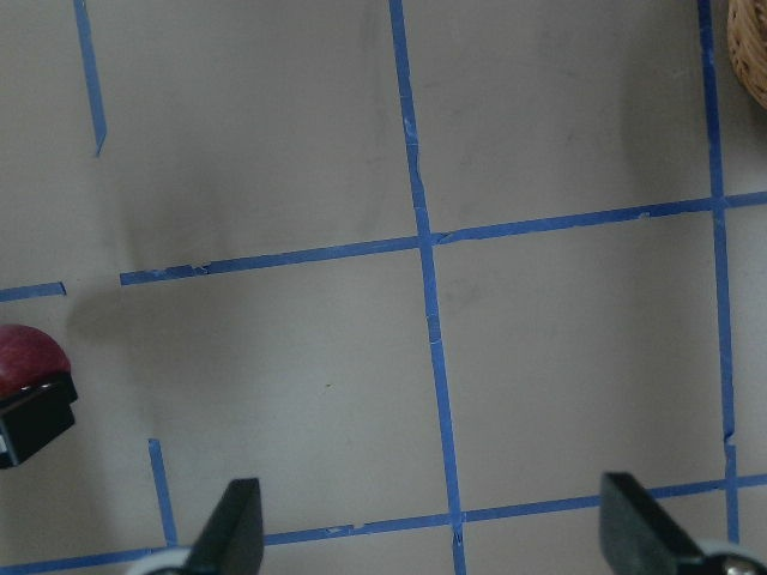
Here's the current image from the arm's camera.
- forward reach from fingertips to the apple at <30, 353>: 22 centimeters
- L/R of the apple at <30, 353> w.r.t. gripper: Left
